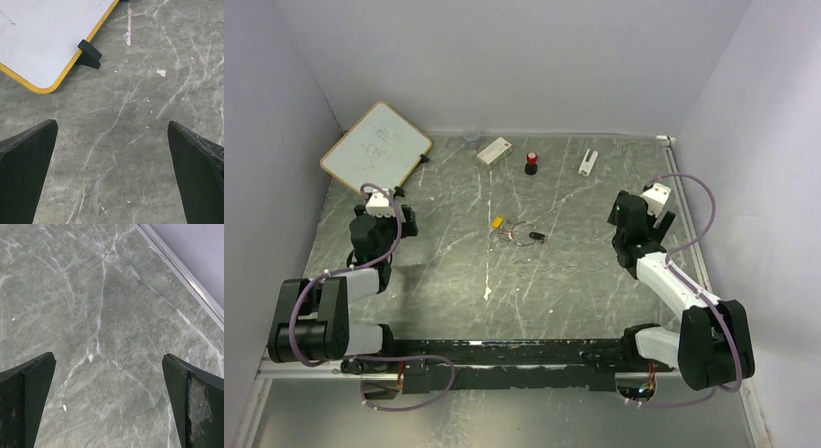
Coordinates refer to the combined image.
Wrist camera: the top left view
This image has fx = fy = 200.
Operator: Measure the gap from the fingertips to the whiteboard seen at <22, 22>. Report lengths in centimeters.
Robot: 17.0 cm.
